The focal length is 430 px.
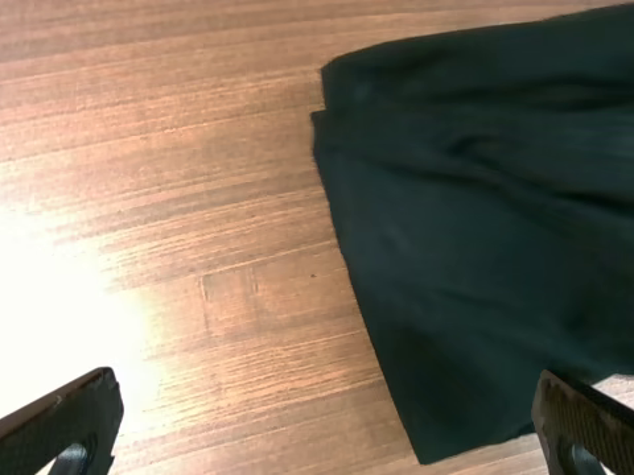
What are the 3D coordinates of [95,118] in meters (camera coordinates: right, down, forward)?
(-0.162, -0.088, 0.318)

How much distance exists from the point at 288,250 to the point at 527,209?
0.624 ft

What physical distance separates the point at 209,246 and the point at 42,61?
0.601 feet

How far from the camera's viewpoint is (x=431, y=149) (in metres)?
0.330

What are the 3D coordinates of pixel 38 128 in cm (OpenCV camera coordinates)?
(-19.9, -7.8, 31.2)

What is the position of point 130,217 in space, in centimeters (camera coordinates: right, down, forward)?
(-13.4, -1.5, 31.1)

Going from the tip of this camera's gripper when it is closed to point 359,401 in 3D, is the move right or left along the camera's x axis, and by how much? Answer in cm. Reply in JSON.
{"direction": "right", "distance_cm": 2.9}

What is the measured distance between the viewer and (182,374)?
301 millimetres

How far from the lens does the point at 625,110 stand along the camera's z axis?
1.101 feet

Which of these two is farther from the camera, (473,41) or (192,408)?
(473,41)

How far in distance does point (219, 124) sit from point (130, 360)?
7.16 inches

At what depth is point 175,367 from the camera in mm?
301

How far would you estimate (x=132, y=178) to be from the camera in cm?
31.5

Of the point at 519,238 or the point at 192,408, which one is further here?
the point at 519,238

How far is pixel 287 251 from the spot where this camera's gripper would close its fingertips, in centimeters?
22.8

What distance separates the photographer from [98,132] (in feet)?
1.038

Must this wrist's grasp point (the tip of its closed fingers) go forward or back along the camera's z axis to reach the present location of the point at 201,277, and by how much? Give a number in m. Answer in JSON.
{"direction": "forward", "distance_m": 0.216}

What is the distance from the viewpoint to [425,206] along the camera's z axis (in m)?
0.329

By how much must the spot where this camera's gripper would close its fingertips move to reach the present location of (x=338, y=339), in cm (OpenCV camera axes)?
(1.4, 4.1, 22.1)

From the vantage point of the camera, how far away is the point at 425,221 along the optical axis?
0.328 metres

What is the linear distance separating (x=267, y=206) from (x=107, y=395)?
0.782 ft

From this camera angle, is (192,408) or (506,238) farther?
(506,238)

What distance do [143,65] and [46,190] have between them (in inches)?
4.55

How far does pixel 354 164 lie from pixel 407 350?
0.147 m

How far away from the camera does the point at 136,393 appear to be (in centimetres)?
29.6
